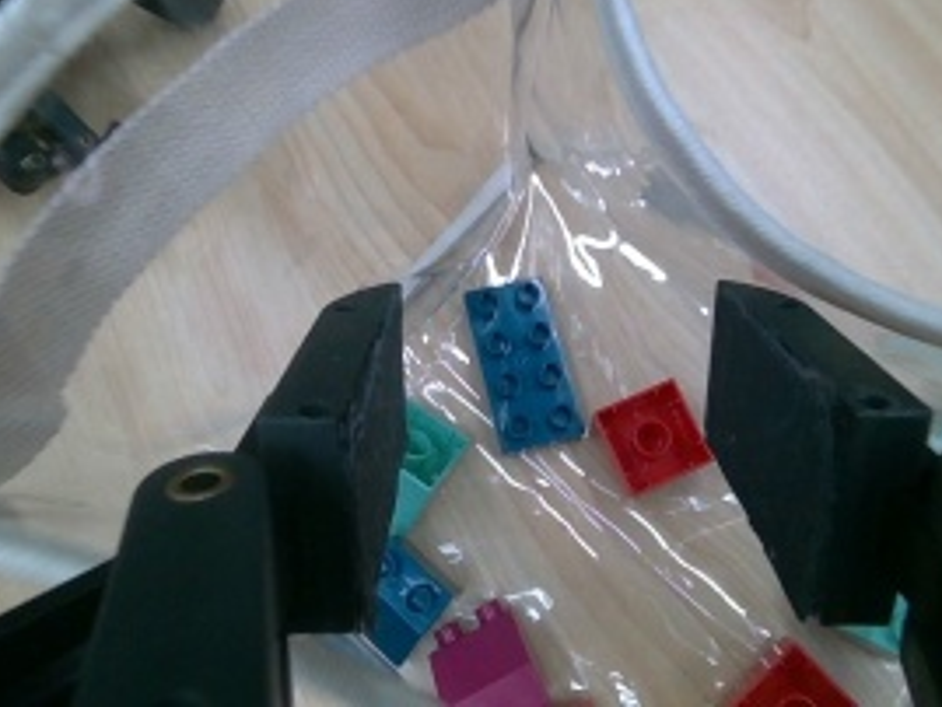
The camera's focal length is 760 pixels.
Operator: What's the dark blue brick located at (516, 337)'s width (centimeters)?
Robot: 2.9 centimeters
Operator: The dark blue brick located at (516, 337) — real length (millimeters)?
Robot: 60 millimeters
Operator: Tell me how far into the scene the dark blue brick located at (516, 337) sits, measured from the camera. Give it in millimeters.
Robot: 286 millimeters
